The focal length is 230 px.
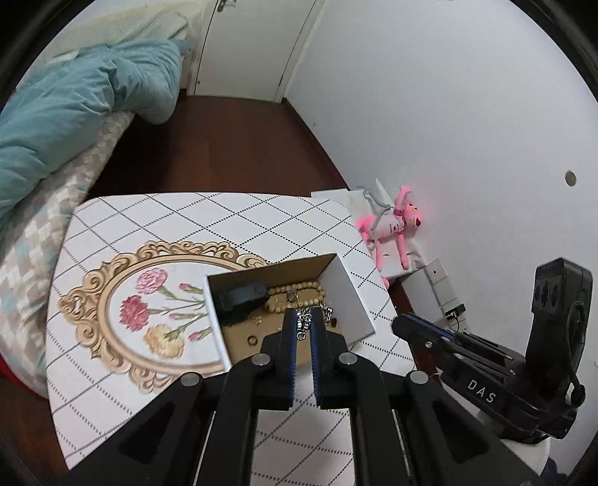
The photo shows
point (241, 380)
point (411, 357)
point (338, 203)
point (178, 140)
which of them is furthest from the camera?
point (178, 140)

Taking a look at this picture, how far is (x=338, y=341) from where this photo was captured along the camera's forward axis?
0.305ft

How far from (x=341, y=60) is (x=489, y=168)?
1.181 m

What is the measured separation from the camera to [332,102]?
1250mm

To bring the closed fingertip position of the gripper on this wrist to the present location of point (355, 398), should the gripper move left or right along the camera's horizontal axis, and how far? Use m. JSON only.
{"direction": "right", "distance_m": 0.018}

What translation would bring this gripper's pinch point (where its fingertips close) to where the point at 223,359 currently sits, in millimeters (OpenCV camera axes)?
(-71, 61, 56)

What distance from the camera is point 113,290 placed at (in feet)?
0.758

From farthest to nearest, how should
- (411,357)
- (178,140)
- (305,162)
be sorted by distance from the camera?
(305,162) > (178,140) > (411,357)

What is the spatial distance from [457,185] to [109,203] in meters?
0.972

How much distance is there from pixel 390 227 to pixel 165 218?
758 mm

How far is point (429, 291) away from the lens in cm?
81.2

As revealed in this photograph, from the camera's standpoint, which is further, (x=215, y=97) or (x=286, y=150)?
(x=215, y=97)

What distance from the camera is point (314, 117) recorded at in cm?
147.0

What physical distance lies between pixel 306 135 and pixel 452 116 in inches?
46.74

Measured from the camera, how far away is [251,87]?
169.1 centimetres

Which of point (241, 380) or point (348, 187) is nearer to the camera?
point (241, 380)

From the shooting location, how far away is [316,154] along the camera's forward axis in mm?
1487

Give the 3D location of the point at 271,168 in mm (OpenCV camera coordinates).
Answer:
(-167, -490, 1236)

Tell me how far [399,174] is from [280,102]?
5.565ft

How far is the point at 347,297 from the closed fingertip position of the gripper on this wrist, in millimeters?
182

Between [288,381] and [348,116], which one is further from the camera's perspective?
[348,116]

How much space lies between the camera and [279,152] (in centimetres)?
135.8

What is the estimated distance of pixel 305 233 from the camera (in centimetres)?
41.1

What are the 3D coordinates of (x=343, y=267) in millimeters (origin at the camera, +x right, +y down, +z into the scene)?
(56, 17, 300)

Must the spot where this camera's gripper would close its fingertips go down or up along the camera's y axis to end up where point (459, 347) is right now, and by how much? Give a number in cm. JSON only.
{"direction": "down", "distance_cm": 3.3}

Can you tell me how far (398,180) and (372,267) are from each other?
659 mm

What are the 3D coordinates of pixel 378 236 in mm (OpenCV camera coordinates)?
(296, -71, 846)
